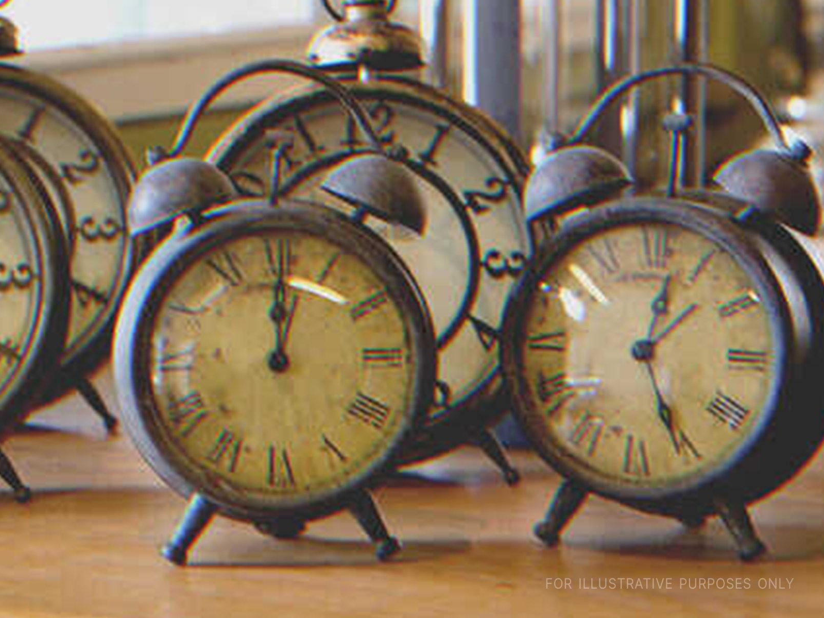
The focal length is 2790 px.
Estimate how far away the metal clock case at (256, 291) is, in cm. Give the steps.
Edge pixels: (268, 60), (284, 539)
Physical size: about 16.9 cm
Apparent size = sqrt((284 - 268)^2 + (539 - 60)^2) = 479 px
Distance from the camera = focal length * physical size / apparent size = 2790 * 16.9 / 479 = 98.4 cm
